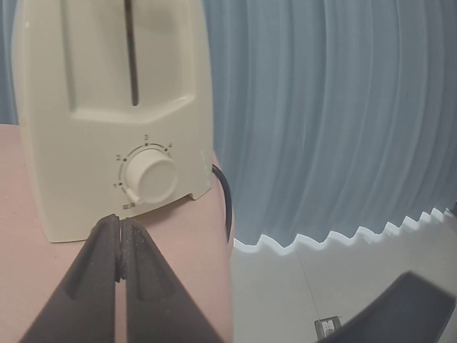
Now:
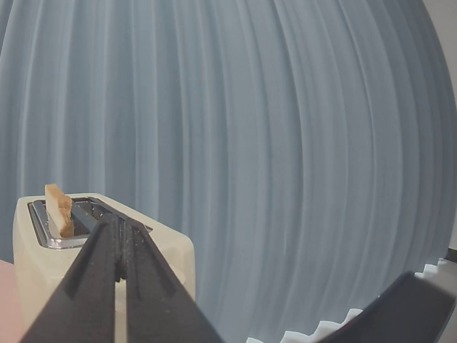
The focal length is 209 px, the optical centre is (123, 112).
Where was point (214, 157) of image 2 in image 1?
[232, 36]
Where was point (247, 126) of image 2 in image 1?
[267, 6]
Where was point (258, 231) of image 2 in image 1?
[277, 118]
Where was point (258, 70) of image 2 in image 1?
out of view
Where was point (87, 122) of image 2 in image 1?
hidden
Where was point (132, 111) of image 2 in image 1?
out of view
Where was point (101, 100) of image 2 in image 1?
out of view
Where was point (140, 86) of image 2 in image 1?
out of view
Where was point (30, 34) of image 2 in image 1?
out of view
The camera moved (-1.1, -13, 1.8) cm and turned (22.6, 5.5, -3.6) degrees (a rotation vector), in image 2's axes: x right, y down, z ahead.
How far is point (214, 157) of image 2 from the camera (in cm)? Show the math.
Match in image 1: (232, 36)
Lens distortion: too large to triangulate
Depth: about 71.8 cm
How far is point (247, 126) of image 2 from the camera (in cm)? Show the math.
Match in image 1: (267, 6)
Lens distortion: too large to triangulate
Depth: about 71.2 cm
